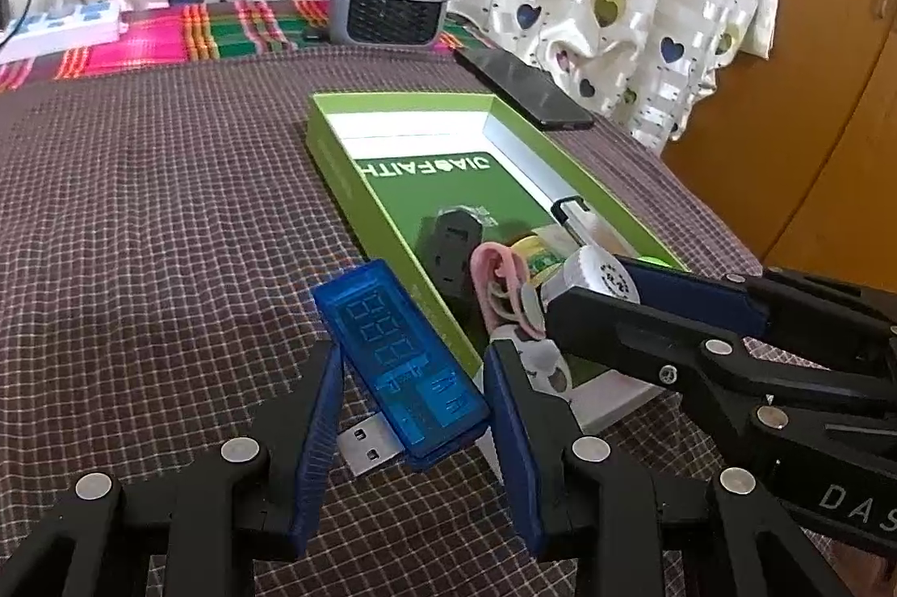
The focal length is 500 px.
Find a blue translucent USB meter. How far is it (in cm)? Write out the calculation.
Position in the image: (402, 365)
Edges: (362, 383), (439, 336)
Size in the image = sqrt((439 - 362)**2 + (383 - 336)**2) = 90 px
True size ~ 2.1 cm
Distance from the camera = focal length * true size / size in the image = 500 * 2.1 / 90 = 11.7 cm
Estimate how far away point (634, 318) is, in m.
0.113
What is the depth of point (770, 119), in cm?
77.6
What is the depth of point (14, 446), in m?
0.133
